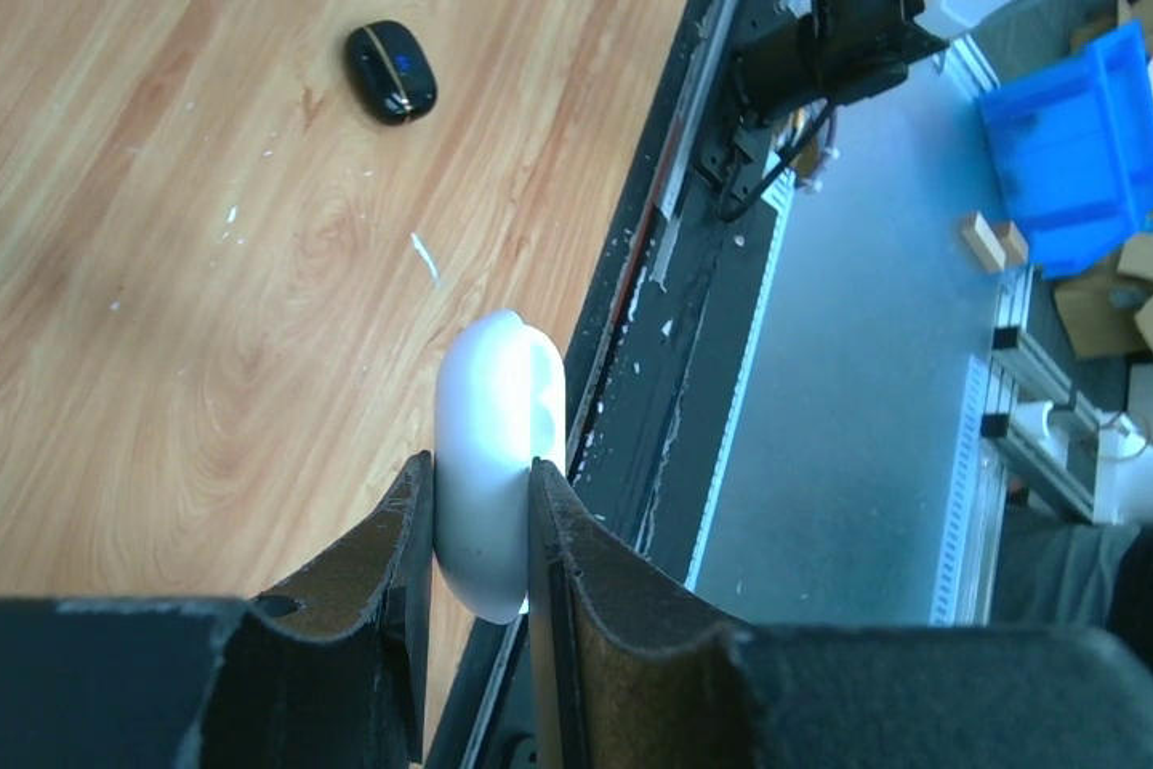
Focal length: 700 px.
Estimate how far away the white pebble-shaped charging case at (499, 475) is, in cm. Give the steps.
Physical size ≈ 6.7 cm
Opposite edges: (499, 311), (499, 622)
Size in the image = 622 - 311 = 311 px
Depth = focal length × physical size / size in the image = 700 × 6.7 / 311 = 15.1 cm
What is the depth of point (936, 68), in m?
0.751
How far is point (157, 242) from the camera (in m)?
0.319
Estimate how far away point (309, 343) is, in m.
0.355
